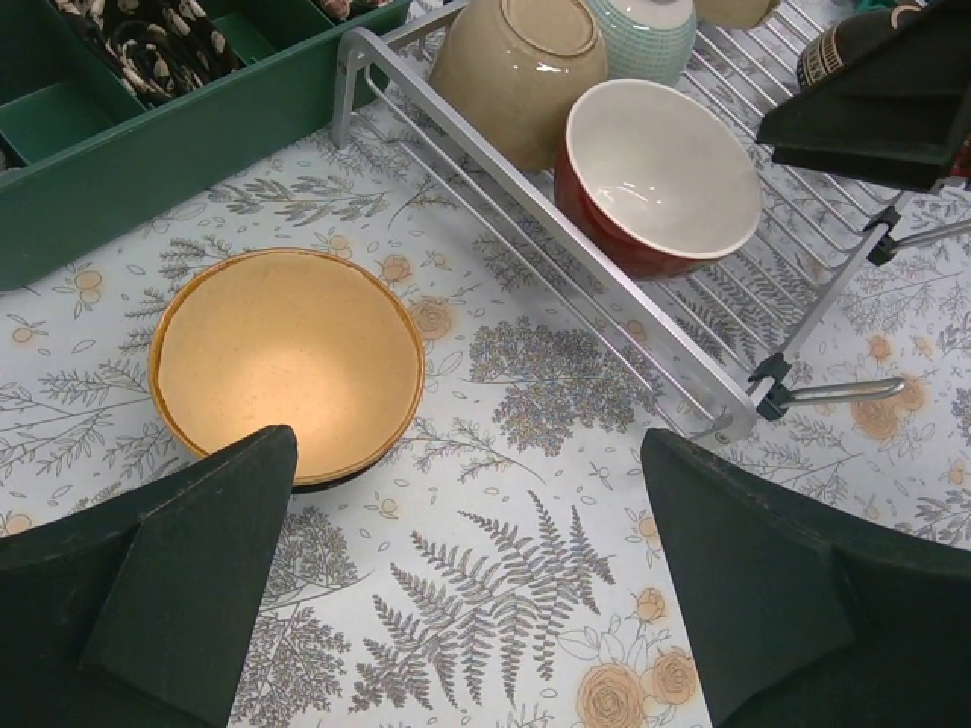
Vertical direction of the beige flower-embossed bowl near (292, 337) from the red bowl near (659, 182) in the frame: down
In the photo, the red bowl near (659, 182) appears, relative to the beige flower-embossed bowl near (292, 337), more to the right.
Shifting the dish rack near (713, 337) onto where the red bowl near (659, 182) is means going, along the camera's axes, 0.058 m left, 0.088 m up and 0.063 m back.
